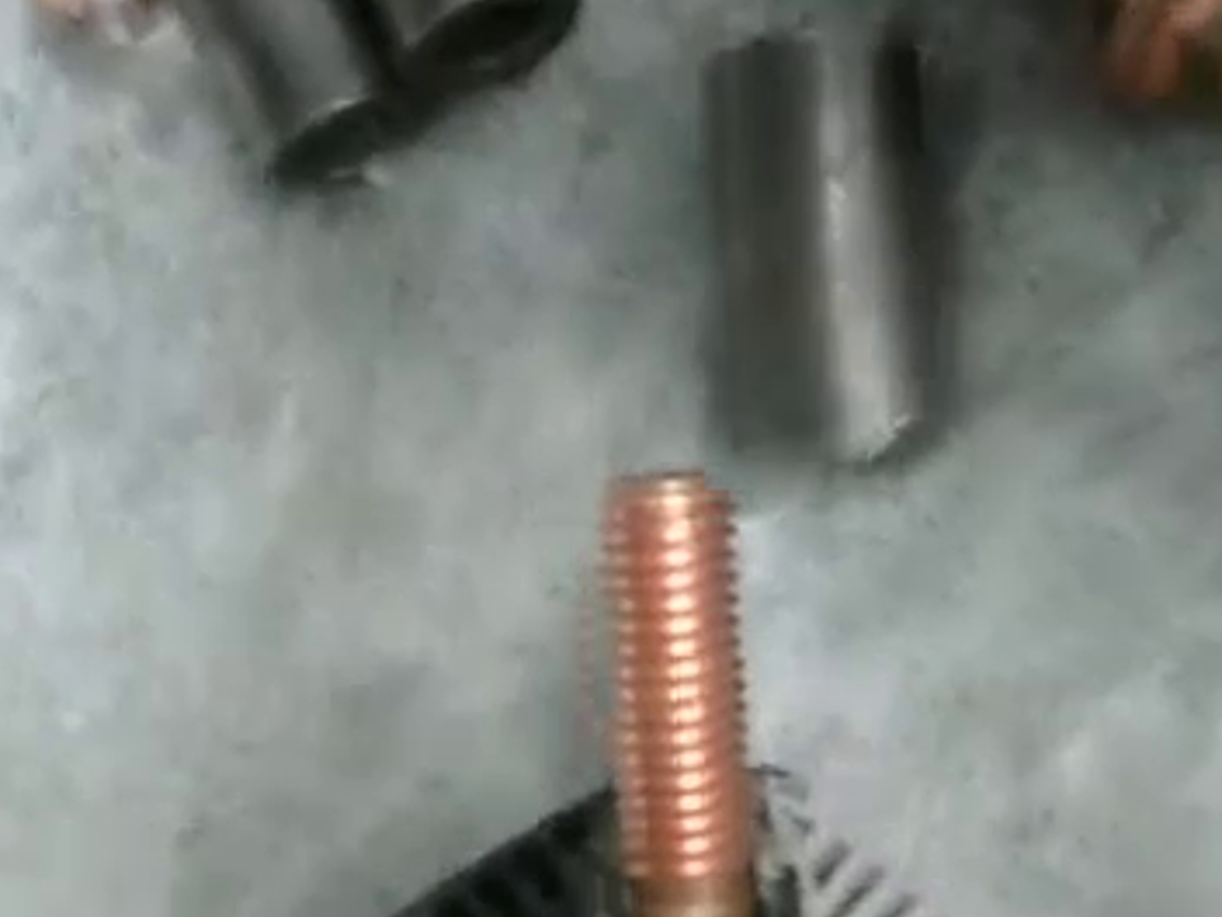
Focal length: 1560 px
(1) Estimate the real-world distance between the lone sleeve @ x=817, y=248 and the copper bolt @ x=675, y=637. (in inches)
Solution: 1.3 in.
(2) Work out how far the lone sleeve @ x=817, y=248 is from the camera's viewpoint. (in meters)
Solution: 0.122 m.
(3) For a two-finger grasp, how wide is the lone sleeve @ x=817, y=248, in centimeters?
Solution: 1.9 cm.
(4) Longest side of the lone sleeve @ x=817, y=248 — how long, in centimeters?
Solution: 3.3 cm.
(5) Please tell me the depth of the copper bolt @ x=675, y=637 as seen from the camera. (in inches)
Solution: 4.4 in.
